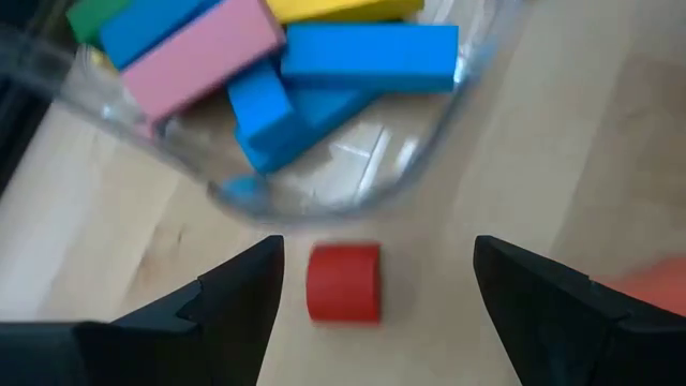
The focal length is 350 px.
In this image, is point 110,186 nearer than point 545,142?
No

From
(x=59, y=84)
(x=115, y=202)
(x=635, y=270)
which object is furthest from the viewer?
(x=59, y=84)

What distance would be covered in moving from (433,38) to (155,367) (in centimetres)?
14.0

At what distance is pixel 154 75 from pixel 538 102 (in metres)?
0.174

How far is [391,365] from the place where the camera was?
15.1 cm

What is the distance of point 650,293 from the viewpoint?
0.113 meters

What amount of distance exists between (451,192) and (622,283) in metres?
0.072

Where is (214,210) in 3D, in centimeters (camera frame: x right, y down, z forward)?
(-6.8, 0.7, 18.2)

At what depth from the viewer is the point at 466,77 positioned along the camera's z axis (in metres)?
0.167

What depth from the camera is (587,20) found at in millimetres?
160

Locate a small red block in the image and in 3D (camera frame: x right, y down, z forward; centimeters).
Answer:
(343, 281), at (-0.1, 3.4, 14.2)

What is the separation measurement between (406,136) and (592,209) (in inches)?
3.37

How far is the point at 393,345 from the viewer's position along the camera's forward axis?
153 mm

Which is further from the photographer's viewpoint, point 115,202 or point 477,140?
point 115,202

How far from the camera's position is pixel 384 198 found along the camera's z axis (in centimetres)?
16.5

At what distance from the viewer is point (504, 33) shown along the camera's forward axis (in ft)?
0.549

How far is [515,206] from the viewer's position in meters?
0.153

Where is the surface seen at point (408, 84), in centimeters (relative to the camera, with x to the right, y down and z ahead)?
(2.7, -4.9, 15.0)
